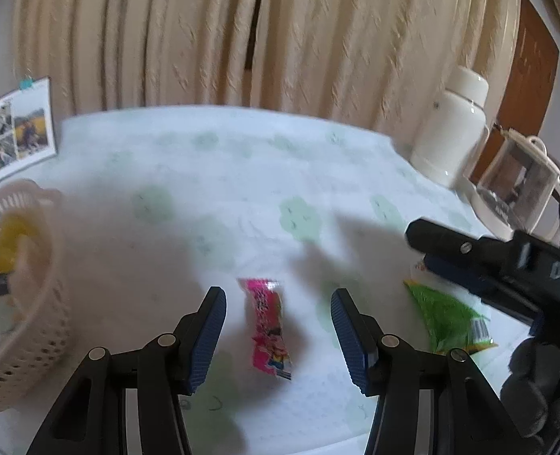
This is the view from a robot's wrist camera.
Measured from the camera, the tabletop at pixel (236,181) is 28 cm away.
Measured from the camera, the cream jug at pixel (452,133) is 35 cm away.
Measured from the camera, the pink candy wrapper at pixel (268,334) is 14 cm away.
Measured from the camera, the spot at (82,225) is 19 cm away.
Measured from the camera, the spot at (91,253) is 17 cm away.
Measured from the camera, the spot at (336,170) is 35 cm away.
